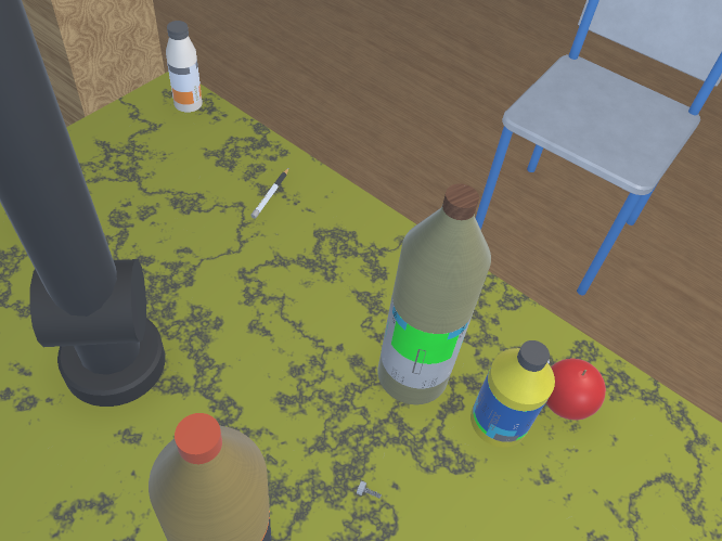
Measured in 3D, the distance from the bottle at column 215, row 512 to point column 455, row 246 is thirty-one centimetres.
The camera's distance to point column 62, row 320 comes out to sixty-nine centimetres.
Judging by eye, point column 530, row 214 is two hundred thirty-three centimetres from the camera.
From the lens, the bottle at column 215, row 512 is about forty-nine centimetres away.
